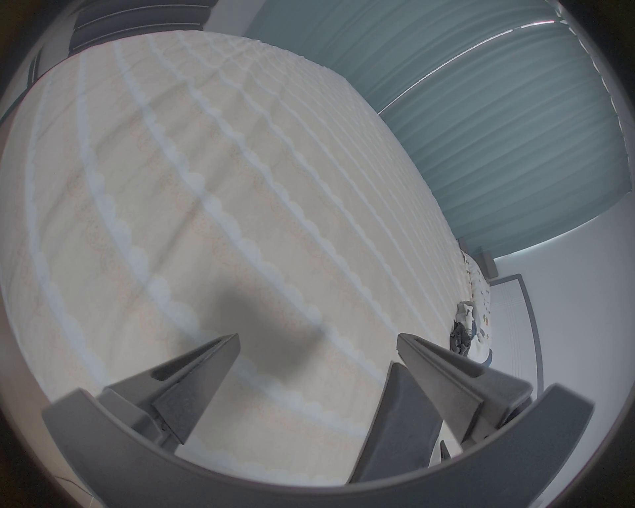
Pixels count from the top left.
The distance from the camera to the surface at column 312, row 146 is 25.6 centimetres.
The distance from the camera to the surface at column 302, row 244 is 18.5 centimetres.
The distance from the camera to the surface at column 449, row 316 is 46.3 centimetres.
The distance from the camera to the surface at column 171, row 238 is 10.7 centimetres.
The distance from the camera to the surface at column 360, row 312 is 20.9 centimetres.
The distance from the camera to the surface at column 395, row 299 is 26.9 centimetres.
